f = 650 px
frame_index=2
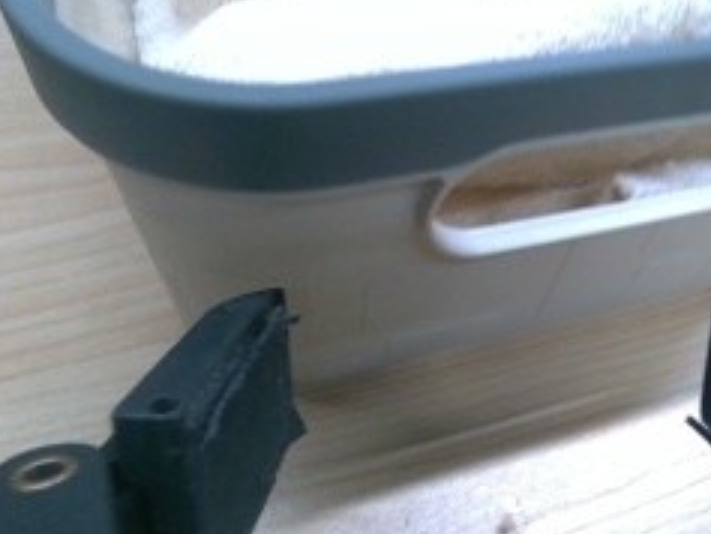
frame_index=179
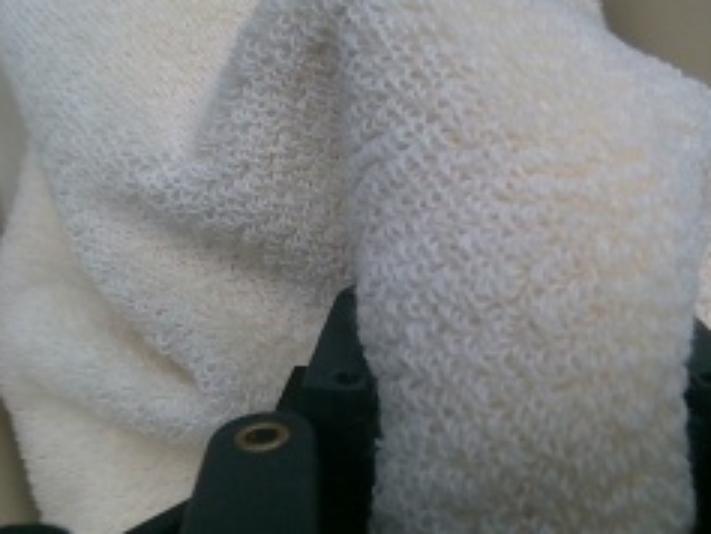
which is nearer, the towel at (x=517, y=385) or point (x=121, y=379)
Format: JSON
{"answer": "towel at (x=517, y=385)"}
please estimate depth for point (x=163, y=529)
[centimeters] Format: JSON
{"answer_cm": 6.9}
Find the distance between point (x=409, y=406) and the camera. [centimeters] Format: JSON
{"answer_cm": 7.4}
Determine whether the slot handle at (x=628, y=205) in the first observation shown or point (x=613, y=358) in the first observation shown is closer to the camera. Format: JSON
{"answer": "slot handle at (x=628, y=205) in the first observation shown"}
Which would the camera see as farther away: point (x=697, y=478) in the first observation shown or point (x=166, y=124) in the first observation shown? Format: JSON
{"answer": "point (x=697, y=478) in the first observation shown"}
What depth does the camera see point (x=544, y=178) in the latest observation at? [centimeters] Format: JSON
{"answer_cm": 7.4}
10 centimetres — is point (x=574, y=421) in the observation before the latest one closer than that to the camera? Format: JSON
{"answer": false}
